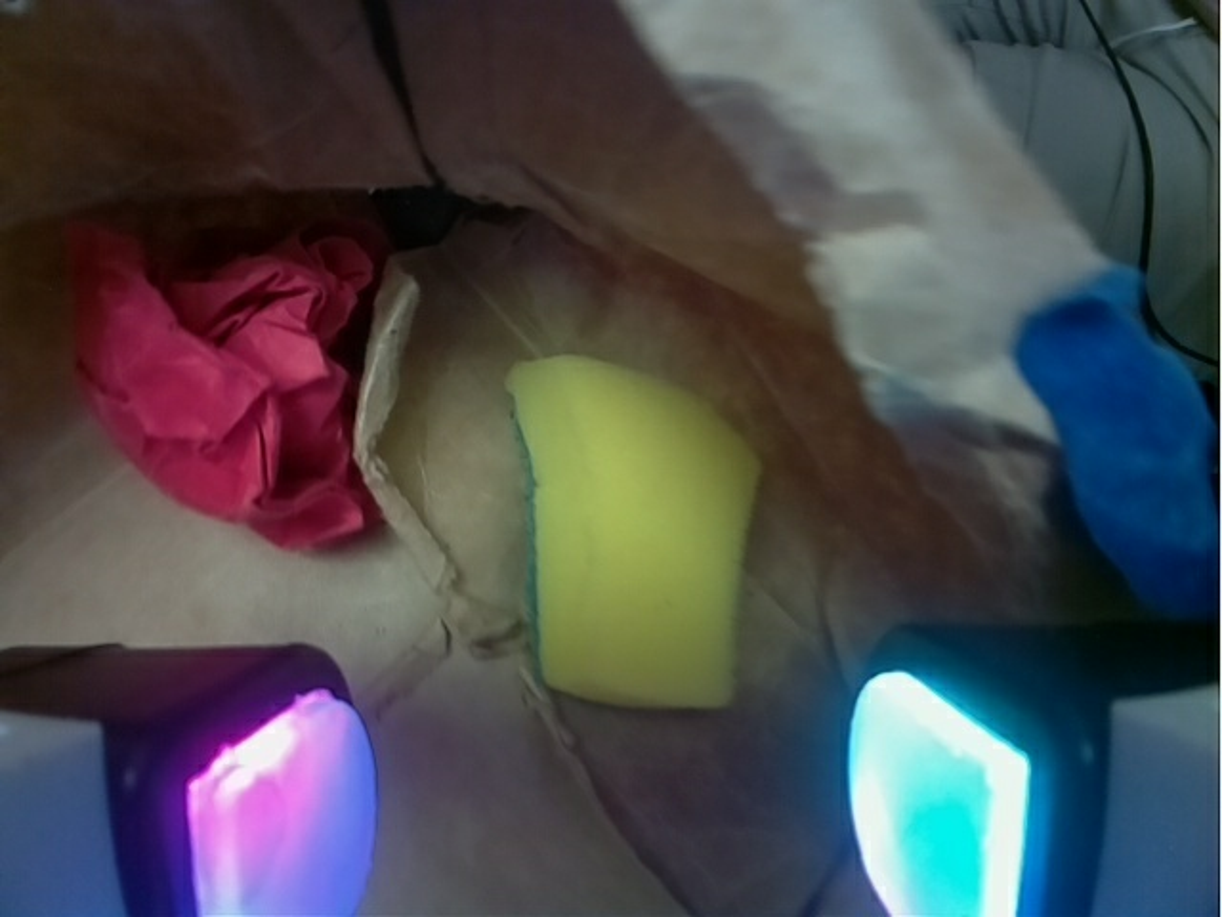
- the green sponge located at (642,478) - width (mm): 37
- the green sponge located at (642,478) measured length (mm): 56
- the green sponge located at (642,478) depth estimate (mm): 104
